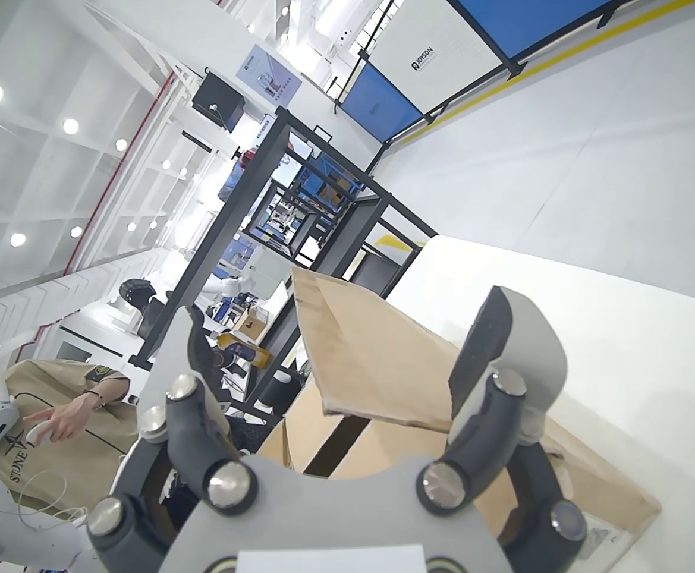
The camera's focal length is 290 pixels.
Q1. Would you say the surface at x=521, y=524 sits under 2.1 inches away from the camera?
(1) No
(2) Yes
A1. 1

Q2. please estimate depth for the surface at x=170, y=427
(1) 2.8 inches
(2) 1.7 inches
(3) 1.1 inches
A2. 1

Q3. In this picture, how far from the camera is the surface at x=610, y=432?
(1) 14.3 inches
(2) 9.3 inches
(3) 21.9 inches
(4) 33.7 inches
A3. 2

